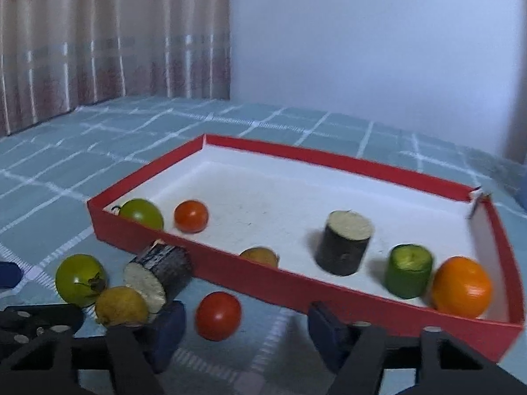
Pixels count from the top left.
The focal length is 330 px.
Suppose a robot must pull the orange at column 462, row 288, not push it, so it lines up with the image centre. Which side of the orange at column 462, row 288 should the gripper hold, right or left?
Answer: left
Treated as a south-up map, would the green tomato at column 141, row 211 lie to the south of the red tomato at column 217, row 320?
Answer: yes
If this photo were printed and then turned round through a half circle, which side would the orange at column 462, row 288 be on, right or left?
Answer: left
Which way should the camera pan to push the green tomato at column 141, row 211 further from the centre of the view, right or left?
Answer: right
